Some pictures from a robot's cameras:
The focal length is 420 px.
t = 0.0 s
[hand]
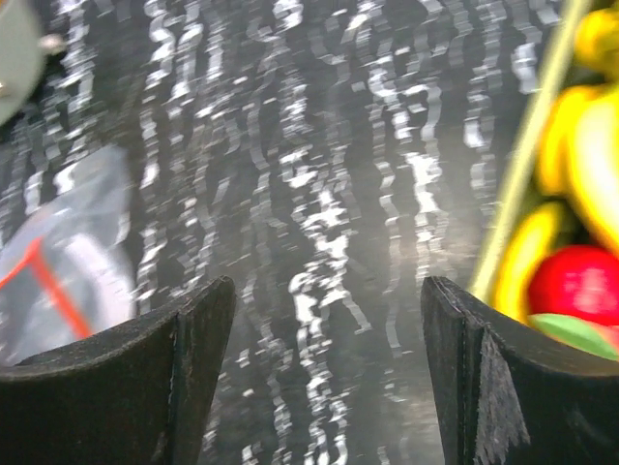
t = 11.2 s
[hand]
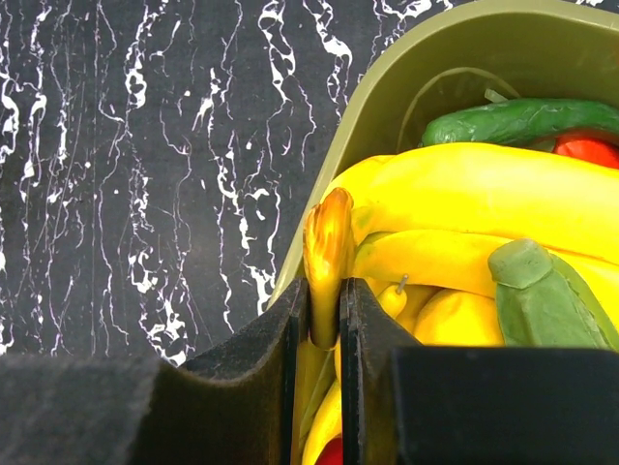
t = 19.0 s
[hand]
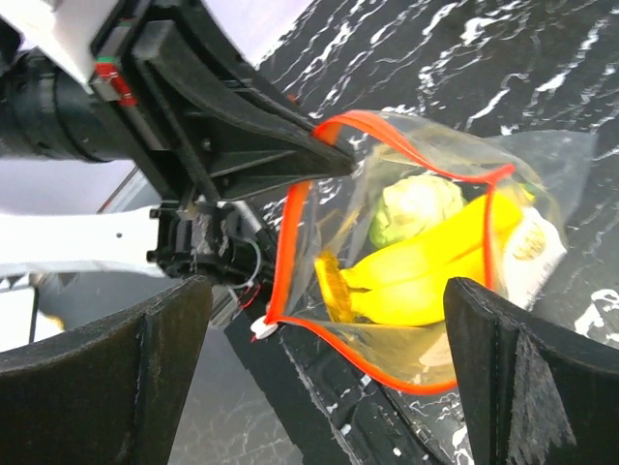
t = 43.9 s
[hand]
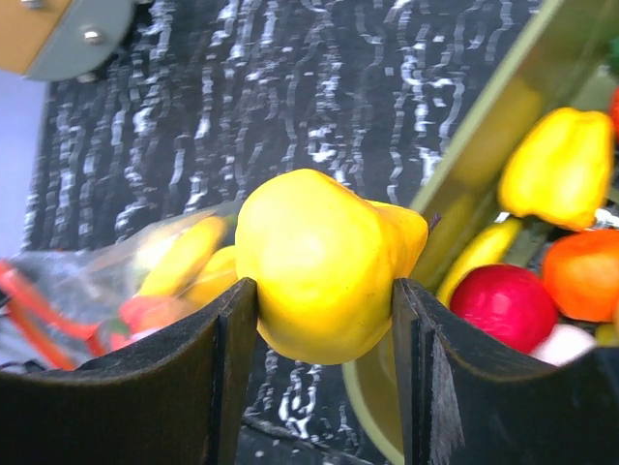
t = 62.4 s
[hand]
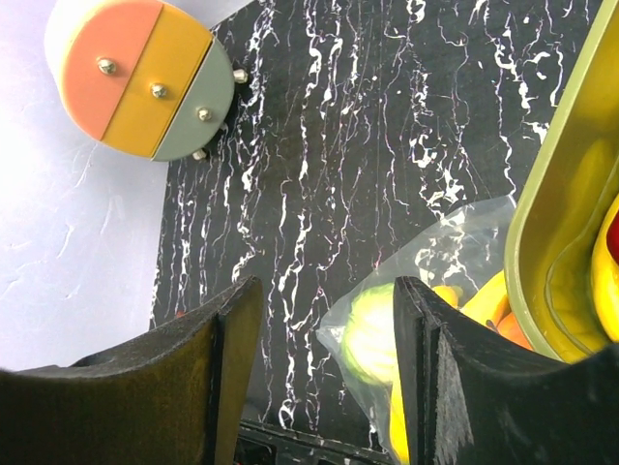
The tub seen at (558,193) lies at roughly 9 inches from the camera.
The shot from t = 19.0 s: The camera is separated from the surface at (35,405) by 3 inches.
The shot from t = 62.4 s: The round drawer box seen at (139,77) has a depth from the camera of 25 inches.
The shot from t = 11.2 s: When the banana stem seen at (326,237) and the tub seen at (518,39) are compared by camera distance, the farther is the tub.
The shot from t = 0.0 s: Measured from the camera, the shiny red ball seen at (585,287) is 10 inches away.
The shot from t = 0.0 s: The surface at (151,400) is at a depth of 4 inches.
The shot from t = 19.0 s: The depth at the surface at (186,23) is 7 inches.
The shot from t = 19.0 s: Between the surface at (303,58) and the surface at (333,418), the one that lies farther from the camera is the surface at (303,58).
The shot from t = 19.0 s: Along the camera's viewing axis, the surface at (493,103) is 18 inches out.
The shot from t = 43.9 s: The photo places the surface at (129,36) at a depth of 26 inches.
